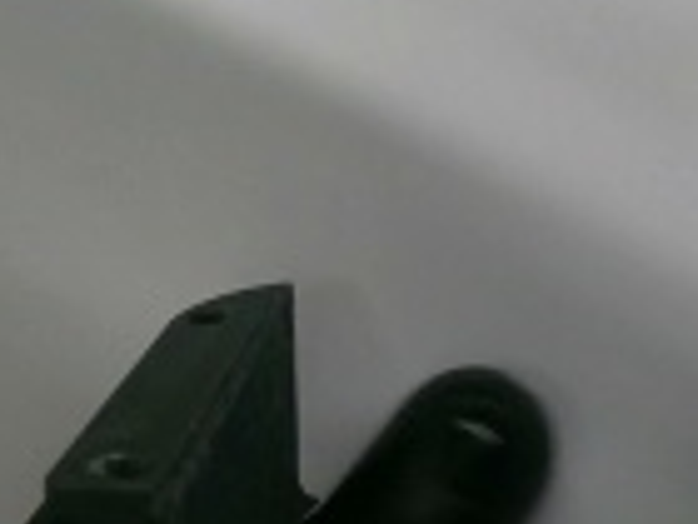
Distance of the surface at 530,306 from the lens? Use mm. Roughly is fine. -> 111 mm
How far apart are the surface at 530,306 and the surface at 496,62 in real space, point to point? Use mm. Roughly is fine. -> 29 mm
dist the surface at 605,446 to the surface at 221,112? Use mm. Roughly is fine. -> 57 mm
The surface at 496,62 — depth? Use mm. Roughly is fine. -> 120 mm
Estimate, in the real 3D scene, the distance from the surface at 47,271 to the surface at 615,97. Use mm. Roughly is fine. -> 65 mm
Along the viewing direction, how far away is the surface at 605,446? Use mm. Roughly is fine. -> 105 mm
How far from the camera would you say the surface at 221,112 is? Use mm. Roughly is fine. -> 125 mm
